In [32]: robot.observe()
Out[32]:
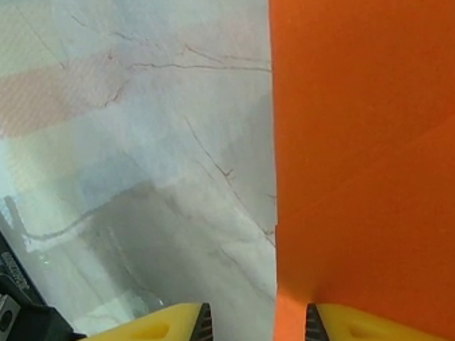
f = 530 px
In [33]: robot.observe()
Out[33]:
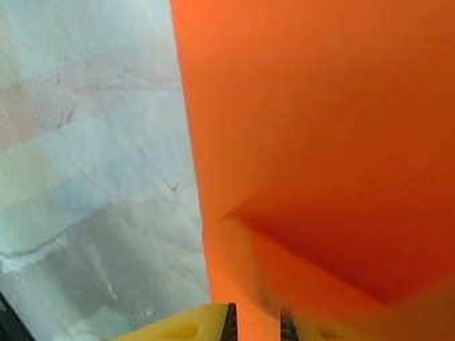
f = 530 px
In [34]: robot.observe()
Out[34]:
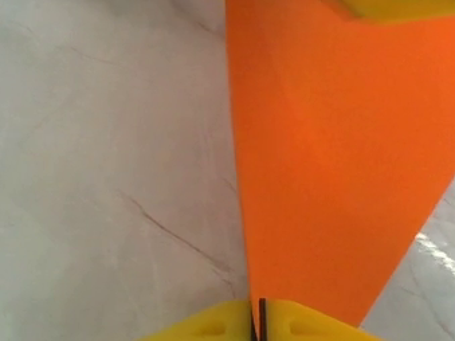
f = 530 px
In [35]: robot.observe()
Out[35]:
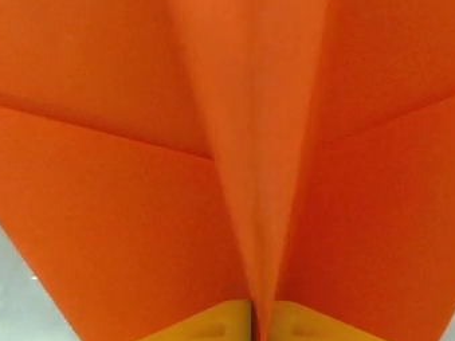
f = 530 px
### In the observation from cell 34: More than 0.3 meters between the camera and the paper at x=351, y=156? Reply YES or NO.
NO.

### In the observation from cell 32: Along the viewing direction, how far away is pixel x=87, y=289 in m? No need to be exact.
0.26 meters.

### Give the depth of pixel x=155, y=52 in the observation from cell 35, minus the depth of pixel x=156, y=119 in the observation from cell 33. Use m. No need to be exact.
-0.02 meters.

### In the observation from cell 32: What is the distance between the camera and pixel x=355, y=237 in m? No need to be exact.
0.08 meters.

